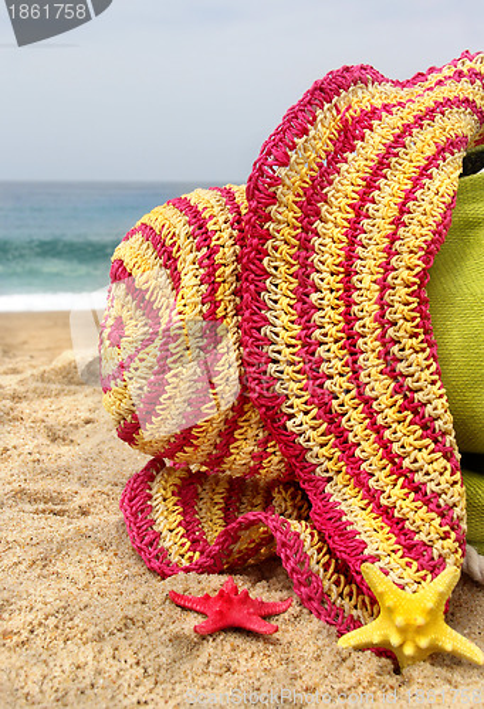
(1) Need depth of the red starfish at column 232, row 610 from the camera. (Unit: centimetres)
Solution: 62
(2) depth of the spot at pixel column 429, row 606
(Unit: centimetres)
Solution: 58
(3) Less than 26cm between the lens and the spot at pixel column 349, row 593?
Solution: No.
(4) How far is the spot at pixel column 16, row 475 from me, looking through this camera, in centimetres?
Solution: 84
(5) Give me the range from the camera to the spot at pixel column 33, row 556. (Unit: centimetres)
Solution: 70
